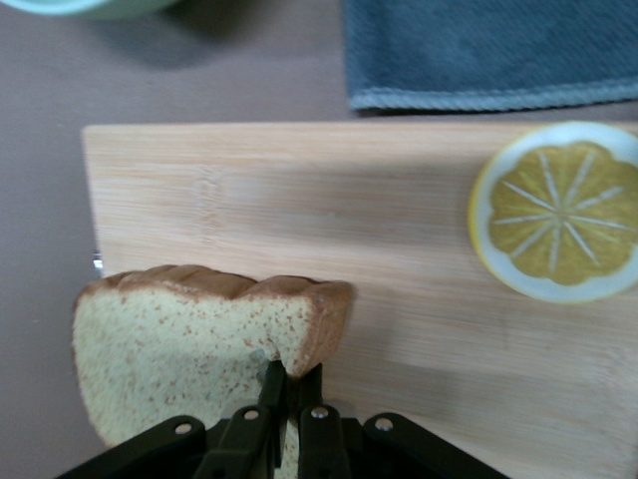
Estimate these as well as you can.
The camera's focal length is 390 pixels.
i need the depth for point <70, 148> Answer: 200 mm.
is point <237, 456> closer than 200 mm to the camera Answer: Yes.
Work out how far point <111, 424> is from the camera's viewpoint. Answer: 183 mm.
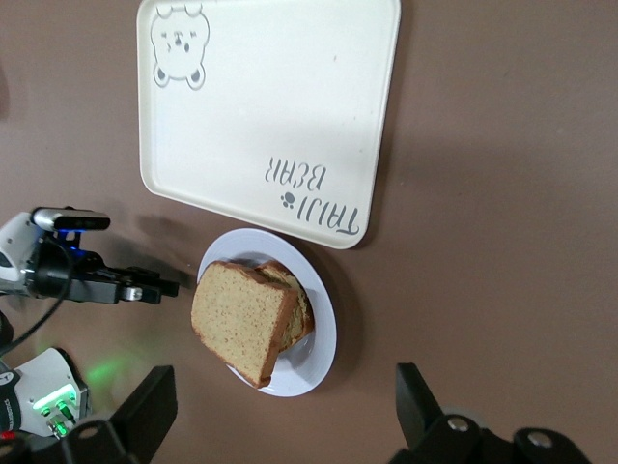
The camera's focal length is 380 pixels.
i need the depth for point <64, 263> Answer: 468 mm.
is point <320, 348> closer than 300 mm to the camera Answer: No.
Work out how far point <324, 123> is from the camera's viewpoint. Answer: 400 mm.
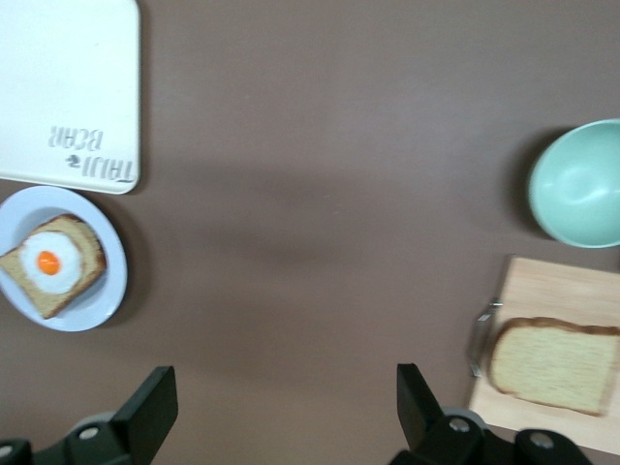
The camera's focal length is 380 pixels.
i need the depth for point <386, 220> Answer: 483 mm.
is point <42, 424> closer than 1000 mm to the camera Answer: Yes.
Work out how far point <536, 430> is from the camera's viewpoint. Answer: 100 mm.
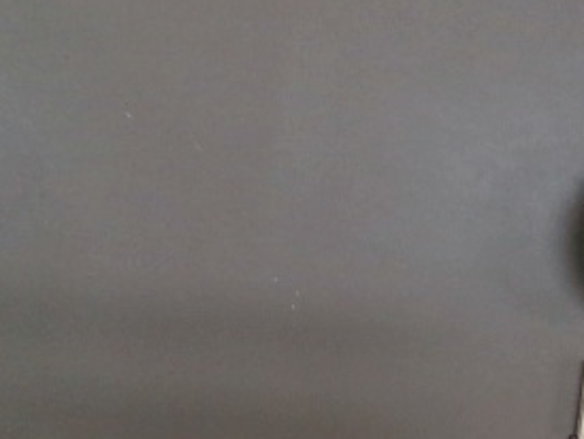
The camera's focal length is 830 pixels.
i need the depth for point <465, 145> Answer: 608 mm.
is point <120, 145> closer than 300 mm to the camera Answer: No.
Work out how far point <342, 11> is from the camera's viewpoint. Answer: 625 mm.
